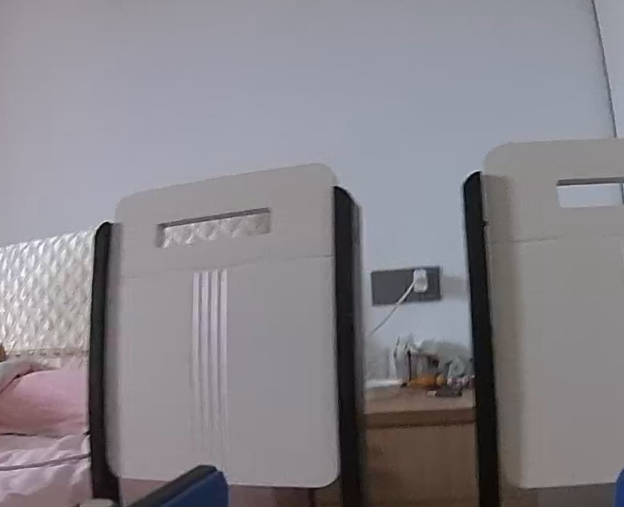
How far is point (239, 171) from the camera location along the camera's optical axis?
161.7cm

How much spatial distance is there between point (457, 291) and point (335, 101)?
60.4 cm

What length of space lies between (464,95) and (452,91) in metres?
0.03

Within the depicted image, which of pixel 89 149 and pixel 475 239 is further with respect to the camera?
pixel 89 149

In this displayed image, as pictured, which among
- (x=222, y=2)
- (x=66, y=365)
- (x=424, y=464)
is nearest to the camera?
(x=424, y=464)

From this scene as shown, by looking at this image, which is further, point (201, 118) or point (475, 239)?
point (201, 118)

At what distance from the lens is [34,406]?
3.787 feet

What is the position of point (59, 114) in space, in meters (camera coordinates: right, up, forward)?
(-0.866, 0.482, 1.874)

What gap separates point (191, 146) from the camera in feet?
5.51

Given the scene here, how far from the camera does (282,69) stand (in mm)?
1640

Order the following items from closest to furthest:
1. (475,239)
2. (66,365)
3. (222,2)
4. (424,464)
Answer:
1. (475,239)
2. (424,464)
3. (66,365)
4. (222,2)

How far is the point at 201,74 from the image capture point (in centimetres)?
171.9

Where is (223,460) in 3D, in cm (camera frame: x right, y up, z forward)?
(-9.9, -21.3, 60.1)

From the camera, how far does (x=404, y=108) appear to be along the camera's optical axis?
1511mm

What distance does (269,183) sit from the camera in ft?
2.15

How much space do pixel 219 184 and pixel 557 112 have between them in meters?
1.04

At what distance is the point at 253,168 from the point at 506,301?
1161 mm

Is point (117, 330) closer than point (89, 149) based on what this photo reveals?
Yes

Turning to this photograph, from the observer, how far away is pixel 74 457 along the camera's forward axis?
2.474 feet

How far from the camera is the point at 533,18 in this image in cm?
144.6

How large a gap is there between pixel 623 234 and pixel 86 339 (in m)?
1.40

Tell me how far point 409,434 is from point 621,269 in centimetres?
56.9

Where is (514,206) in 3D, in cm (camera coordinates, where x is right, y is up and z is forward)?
(19.2, 4.8, 55.1)
